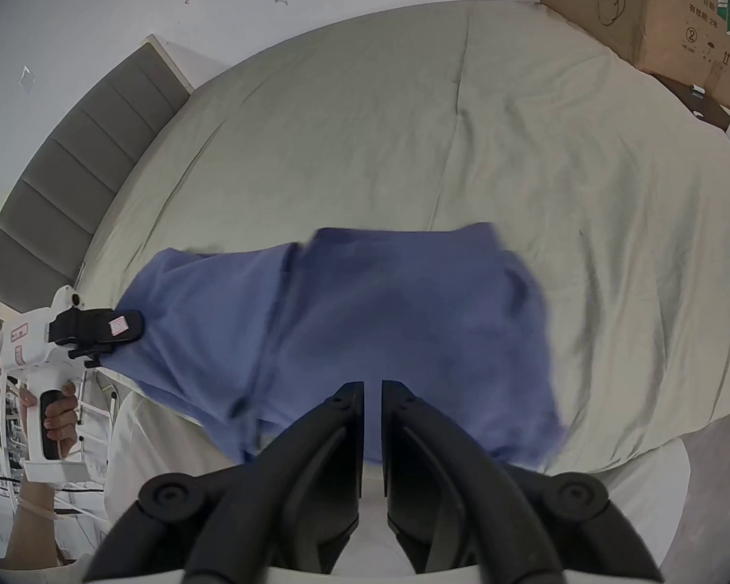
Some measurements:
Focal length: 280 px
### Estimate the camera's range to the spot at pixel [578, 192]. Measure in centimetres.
Around 19.7 centimetres.

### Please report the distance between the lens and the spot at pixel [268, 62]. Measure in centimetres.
Around 61.6 centimetres.

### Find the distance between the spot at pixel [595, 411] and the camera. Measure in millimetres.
Around 137 millimetres.

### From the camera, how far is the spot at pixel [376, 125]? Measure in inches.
Around 12.1 inches.

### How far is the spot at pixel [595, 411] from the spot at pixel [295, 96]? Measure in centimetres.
Around 60.7 centimetres.

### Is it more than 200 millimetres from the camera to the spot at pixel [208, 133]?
Yes.

